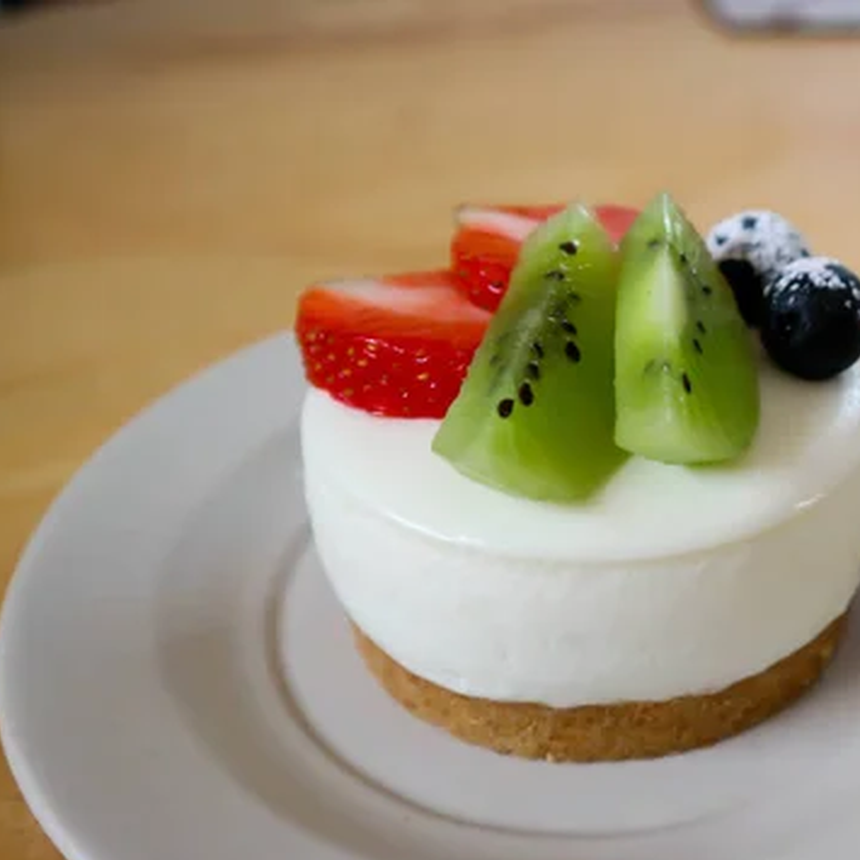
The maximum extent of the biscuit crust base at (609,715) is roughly 5.9 centimeters.
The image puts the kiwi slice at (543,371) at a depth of 28.5 centimeters.
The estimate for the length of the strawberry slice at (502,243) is 2.8 centimeters.
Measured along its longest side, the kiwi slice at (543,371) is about 3.8 centimeters.
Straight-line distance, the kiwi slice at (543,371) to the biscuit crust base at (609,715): 4.8 centimeters.
